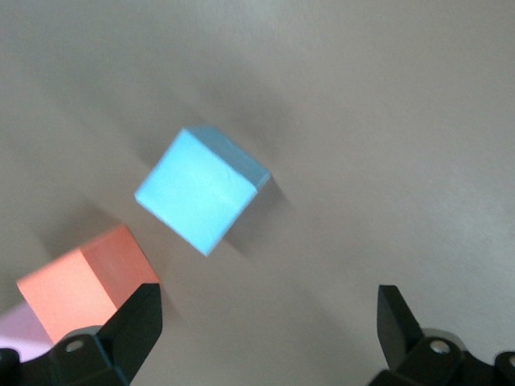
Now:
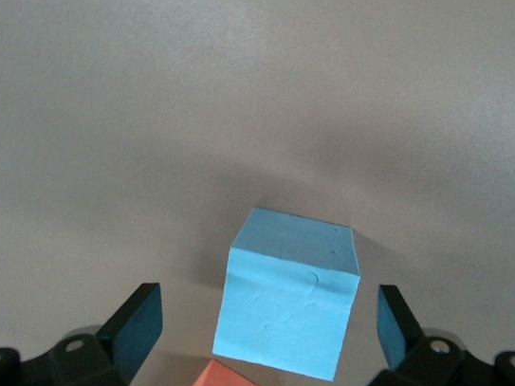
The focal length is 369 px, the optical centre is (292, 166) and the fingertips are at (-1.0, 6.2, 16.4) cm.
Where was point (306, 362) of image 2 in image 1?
[195, 235]
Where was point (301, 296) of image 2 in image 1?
[213, 186]
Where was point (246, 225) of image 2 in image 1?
[199, 130]
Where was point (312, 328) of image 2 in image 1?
[210, 212]
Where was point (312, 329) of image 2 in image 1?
[210, 213]
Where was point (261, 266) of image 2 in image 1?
[198, 154]
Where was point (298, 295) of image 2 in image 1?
[212, 184]
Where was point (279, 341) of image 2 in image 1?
[183, 211]
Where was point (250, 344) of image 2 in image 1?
[163, 203]
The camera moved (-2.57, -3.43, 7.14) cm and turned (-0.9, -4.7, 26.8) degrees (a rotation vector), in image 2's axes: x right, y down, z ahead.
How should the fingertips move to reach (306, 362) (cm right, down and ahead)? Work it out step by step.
In image 1: (195, 235)
Lens distortion: small
Without the rotation = (195, 235) rotated by (0.9, 4.7, -26.8) degrees = (265, 257)
Parallax in y = 257 - 362 = -105 px
Pixels from centre = 257 - 166 = 91 px
Depth = (focal length × move down - pixels from centre × move ahead) / parallax = (369 × (-3.43) - 91 × 7.14) / (-105) = (-1265.67 - 649.74) / (-105) = -1915.41 / (-105) = 18.2 cm
Right of the camera = (x - centre x) × depth / focal length = (306 - 292) × 18.2 / 369 = 0.7 cm
Down from the camera = (y - centre y) × depth / focal length = (362 - 166) × 18.2 / 369 = 9.7 cm
Offset = (right, down, depth) - fingertips = (0.7, 9.7, 18.2) - (-1.0, 6.2, 16.4) = (1.7, 3.5, 1.8) cm
Between the fingers? no
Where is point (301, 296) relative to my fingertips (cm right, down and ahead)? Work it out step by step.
In image 1: (213, 186)
Lens distortion: small
Without the rotation = (213, 186) rotated by (0.9, 4.7, -26.8) degrees = (259, 206)
Parallax in y = 206 - 296 = -90 px
Pixels from centre = 206 - 166 = 40 px
Depth = (focal length × move down - pixels from centre × move ahead) / parallax = (369 × (-3.43) - 40 × 7.14) / (-90) = (-1265.67 - 285.6) / (-90) = -1551.27 / (-90) = 17.2 cm
Right of the camera = (x - centre x) × depth / focal length = (301 - 292) × 17.2 / 369 = 0.4 cm
Down from the camera = (y - centre y) × depth / focal length = (296 - 166) × 17.2 / 369 = 6.1 cm
Offset = (right, down, depth) - fingertips = (0.4, 6.1, 17.2) - (-1.0, 6.2, 16.4) = (1.4, -0.1, 0.8) cm
Between the fingers? maybe
